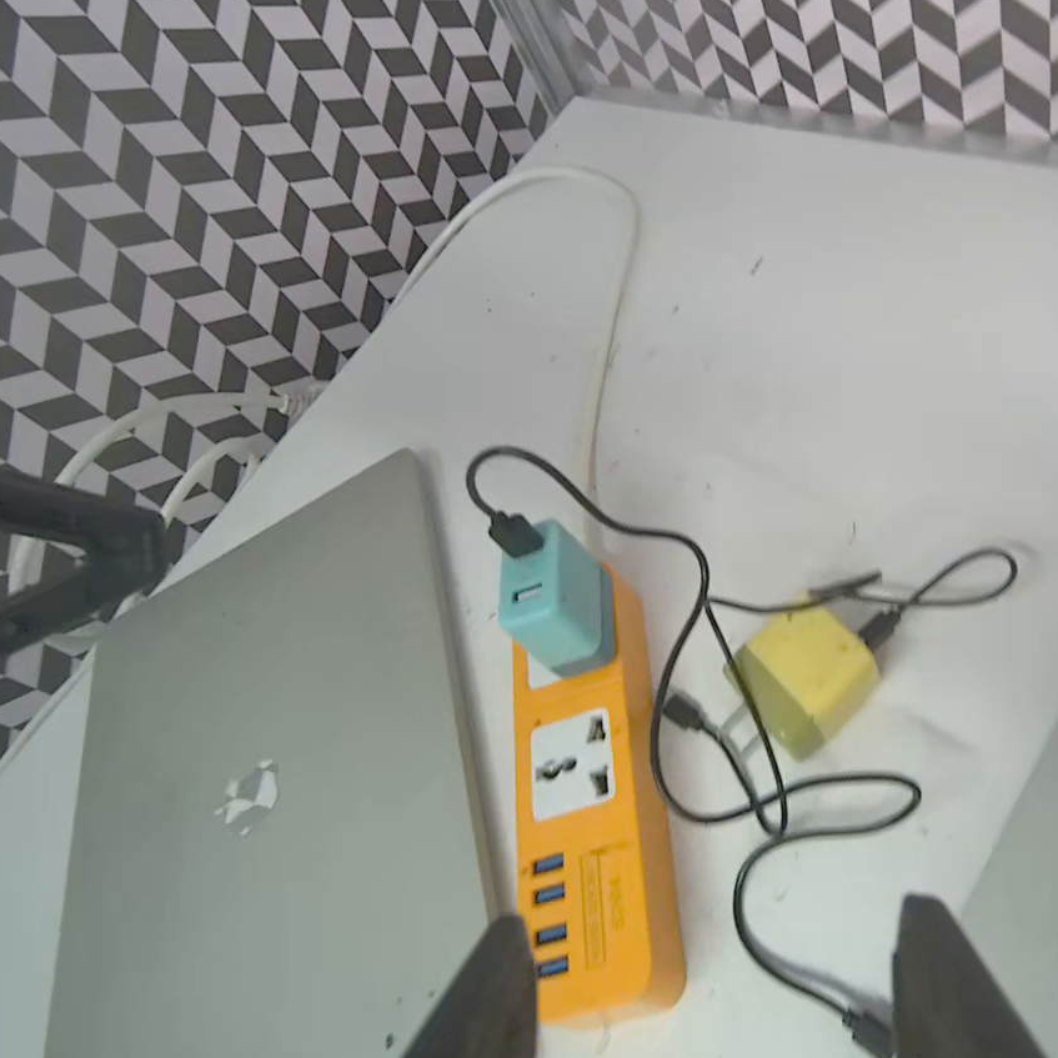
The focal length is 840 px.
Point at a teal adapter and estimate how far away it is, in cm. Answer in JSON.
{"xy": [556, 585], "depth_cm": 31.1}
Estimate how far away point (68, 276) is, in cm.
50.4
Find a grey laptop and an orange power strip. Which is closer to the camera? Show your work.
Grey laptop: at (281, 897), depth ~ 34.7 cm
Orange power strip: at (597, 876), depth ~ 28.9 cm
Compare the depths: 28.9 < 34.7
Closer to the camera: orange power strip
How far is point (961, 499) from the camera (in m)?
0.343
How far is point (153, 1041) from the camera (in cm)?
33.4
